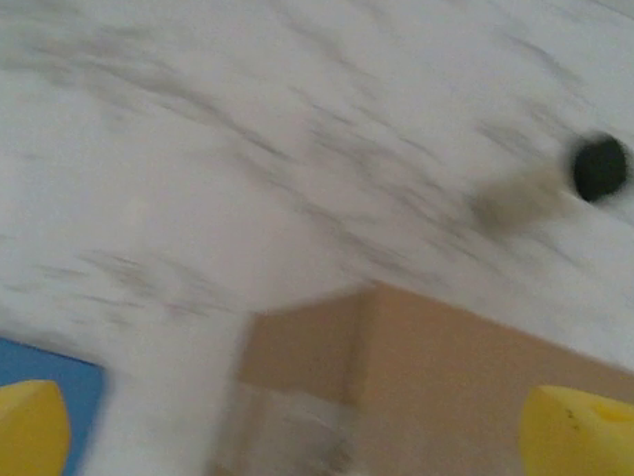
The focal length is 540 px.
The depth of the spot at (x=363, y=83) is 41.0 centimeters.
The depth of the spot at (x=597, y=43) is 51.5 centimeters.
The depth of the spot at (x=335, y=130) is 39.4 centimeters.
